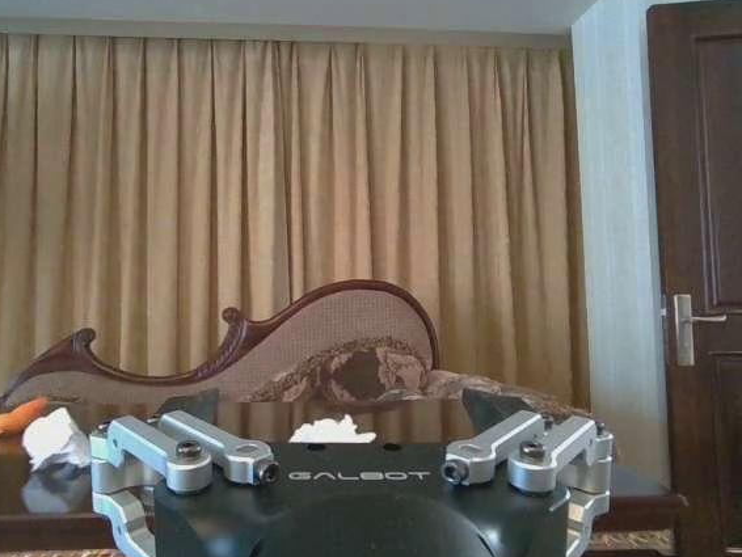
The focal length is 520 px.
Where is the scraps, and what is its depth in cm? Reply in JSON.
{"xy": [54, 438], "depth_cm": 47.7}
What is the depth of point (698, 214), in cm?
171.5
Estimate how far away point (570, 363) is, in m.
2.615
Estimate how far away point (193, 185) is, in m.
2.542
